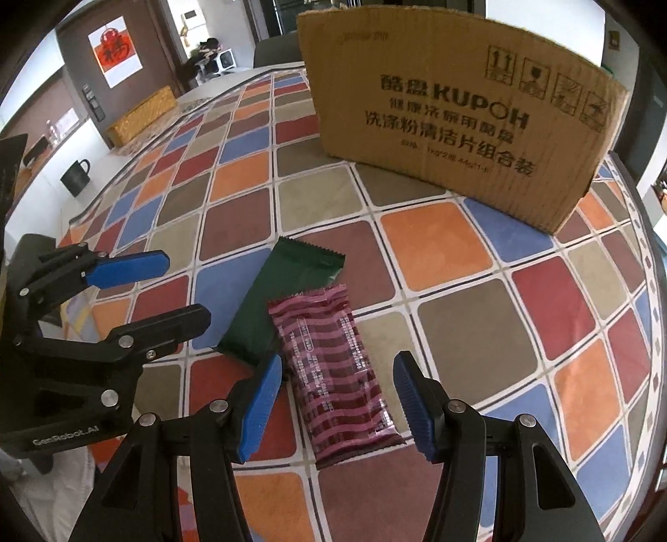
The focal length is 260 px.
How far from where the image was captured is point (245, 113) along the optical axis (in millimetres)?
357

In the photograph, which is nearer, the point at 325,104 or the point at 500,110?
the point at 500,110

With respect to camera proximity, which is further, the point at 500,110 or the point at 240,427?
the point at 500,110

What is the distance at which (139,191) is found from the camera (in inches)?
11.49

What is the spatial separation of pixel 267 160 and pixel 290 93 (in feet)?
0.858

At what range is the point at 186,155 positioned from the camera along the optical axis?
31.3 centimetres

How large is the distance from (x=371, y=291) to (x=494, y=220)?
0.120 metres

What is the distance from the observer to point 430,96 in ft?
0.418

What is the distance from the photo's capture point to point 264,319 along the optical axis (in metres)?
0.146

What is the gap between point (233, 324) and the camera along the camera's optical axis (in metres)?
0.147

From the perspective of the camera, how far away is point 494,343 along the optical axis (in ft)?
0.428

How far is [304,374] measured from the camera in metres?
0.123

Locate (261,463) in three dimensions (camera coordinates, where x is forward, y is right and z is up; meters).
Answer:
(0.111, -0.041, -0.095)

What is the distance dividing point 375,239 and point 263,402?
0.131 m

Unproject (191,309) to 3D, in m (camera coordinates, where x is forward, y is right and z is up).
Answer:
(0.109, -0.070, -0.011)

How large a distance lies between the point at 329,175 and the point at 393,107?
0.294ft

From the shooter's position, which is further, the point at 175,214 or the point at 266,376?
the point at 175,214

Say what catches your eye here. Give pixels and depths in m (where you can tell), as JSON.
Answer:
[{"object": "maroon bar", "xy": [337, 370], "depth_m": 0.125}, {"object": "black mug", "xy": [76, 178]}, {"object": "green bar", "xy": [288, 292], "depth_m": 0.153}]
